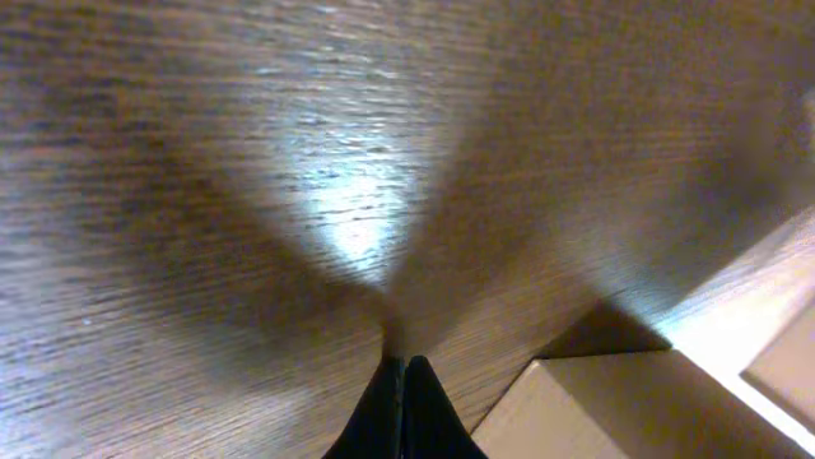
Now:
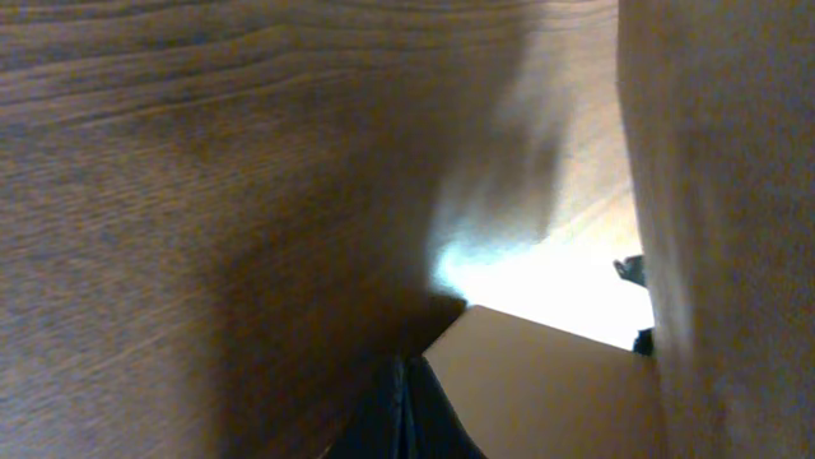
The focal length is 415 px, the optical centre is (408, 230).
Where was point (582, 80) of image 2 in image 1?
out of view
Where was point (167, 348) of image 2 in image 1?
[534, 194]
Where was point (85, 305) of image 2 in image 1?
[534, 81]
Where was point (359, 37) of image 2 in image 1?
out of view
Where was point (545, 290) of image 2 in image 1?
[720, 306]
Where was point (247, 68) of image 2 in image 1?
out of view
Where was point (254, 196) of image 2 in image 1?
[714, 36]
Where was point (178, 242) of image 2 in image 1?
[637, 52]
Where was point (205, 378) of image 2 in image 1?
[527, 252]
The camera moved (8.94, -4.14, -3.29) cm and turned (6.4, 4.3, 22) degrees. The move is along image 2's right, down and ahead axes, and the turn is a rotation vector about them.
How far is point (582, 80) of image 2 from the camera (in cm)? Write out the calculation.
Same point in image 1: out of view, so can't triangulate
Depth by eye ≈ 27.3 cm
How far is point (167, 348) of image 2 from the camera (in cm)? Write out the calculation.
Same point in image 1: (534, 194)
Lens distortion: small
Corrected for the turn = (534, 194) rotated by (-6.4, -4.3, -22) degrees = (487, 202)
Disparity in x = 487 − 167 = 320 px
Pixels from centre = 487 − 408 = 79 px
Depth = (focal length × move right − pixels from centre × move ahead) ÷ disparity = (415 × 8.94 − 79 × (-3.29)) ÷ 320 = (3710.1 − (-259.91)) ÷ 320 = 3970.01 ÷ 320 = 12.4 cm
